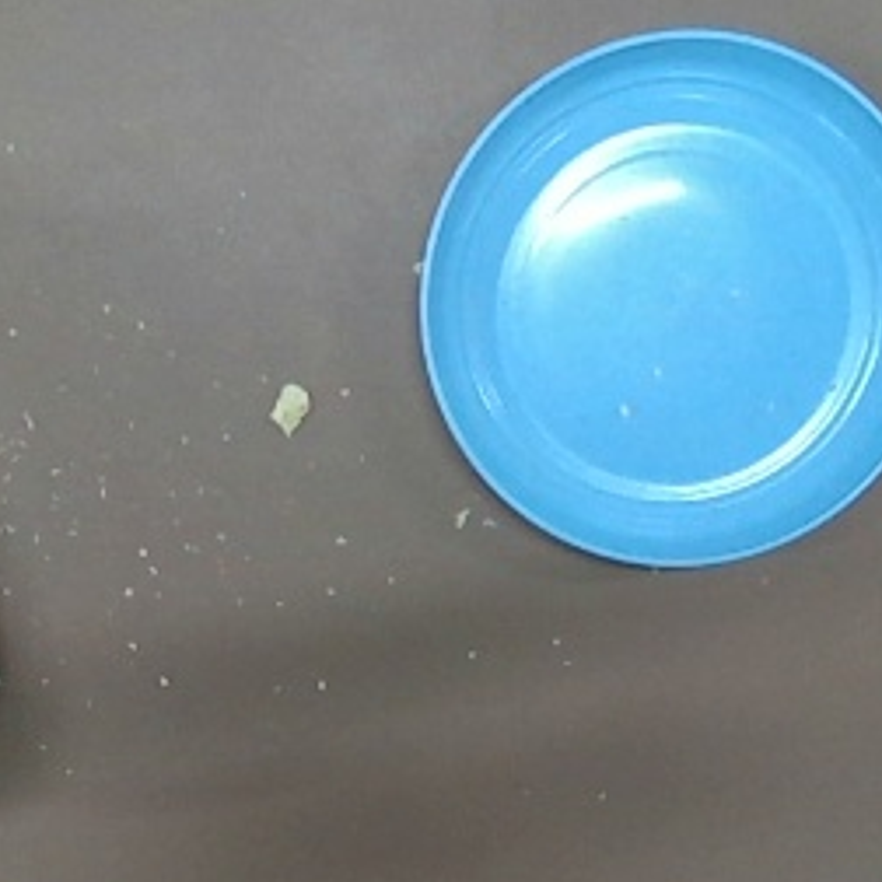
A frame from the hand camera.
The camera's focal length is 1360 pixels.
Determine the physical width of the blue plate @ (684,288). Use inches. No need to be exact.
~8 inches

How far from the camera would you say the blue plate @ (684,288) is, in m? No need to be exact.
~0.52 metres

